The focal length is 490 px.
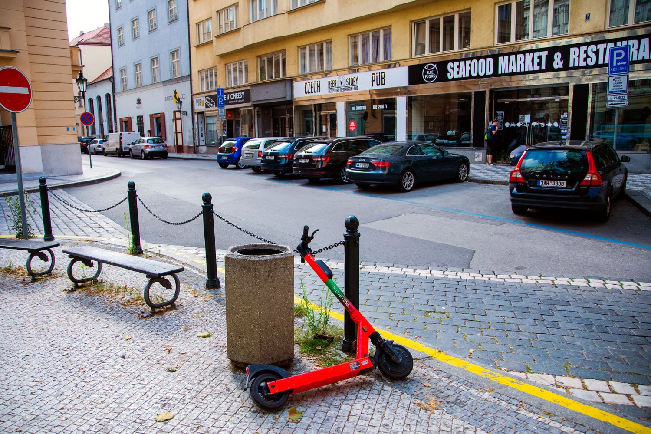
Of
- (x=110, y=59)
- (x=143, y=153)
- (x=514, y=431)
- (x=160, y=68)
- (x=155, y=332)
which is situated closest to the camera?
(x=514, y=431)

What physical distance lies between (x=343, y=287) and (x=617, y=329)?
2.94 meters

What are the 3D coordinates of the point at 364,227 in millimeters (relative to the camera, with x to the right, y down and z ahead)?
(768, 208, 9664)

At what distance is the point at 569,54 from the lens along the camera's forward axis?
1748 centimetres

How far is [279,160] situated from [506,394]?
15.5 metres

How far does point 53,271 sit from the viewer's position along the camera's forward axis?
22.9ft

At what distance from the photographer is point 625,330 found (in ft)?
15.3

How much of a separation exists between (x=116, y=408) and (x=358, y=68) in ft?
76.3

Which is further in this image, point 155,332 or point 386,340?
point 155,332

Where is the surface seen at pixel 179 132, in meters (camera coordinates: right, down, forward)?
(-11.73, -6.82, 39.69)

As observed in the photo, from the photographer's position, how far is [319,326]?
461 centimetres

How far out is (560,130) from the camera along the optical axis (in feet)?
60.2

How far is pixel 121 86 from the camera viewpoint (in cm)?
4812

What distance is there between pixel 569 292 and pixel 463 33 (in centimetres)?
1742

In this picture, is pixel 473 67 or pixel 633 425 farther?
pixel 473 67

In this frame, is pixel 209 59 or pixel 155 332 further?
pixel 209 59

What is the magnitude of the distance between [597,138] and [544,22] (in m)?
4.77

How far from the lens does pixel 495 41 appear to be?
1953 cm

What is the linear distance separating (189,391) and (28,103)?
6.56 meters

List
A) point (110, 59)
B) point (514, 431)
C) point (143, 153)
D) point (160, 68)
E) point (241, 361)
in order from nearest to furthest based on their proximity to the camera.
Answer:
point (514, 431), point (241, 361), point (143, 153), point (160, 68), point (110, 59)

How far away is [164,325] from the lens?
4867mm

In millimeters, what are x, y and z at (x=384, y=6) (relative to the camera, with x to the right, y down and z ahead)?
(2721, -9656, 22688)

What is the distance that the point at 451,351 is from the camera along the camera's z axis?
168 inches
